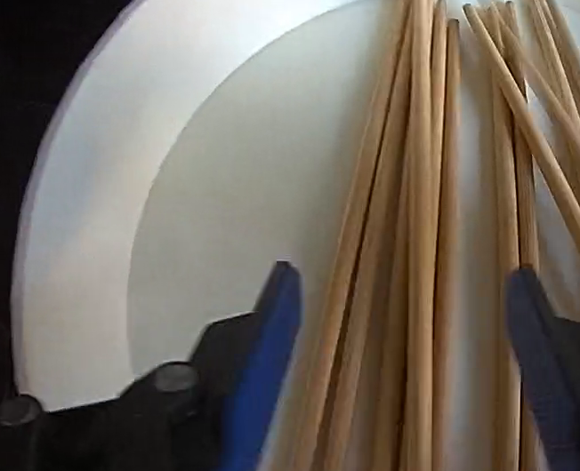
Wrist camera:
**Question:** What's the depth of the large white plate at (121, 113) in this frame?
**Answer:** 7 inches

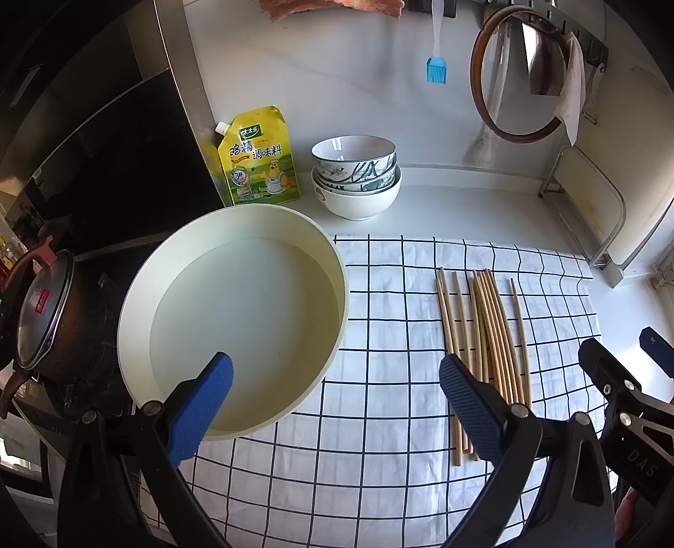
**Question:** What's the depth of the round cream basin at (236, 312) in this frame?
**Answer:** 12 inches

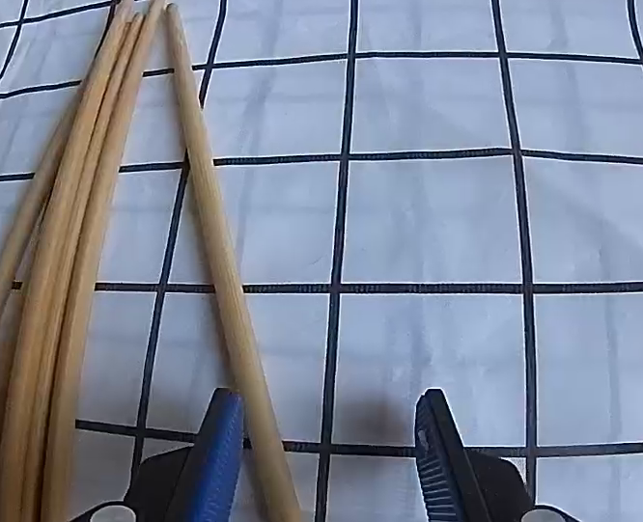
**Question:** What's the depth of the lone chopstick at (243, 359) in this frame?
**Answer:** 6 inches

